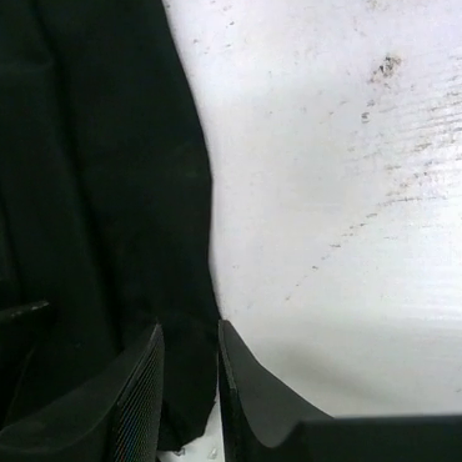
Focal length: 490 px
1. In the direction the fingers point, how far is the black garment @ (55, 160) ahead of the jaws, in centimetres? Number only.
12.7
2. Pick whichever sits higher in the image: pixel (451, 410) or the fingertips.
the fingertips
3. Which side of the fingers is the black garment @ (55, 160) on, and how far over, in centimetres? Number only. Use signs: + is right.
-7.2
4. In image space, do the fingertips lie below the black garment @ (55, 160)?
yes
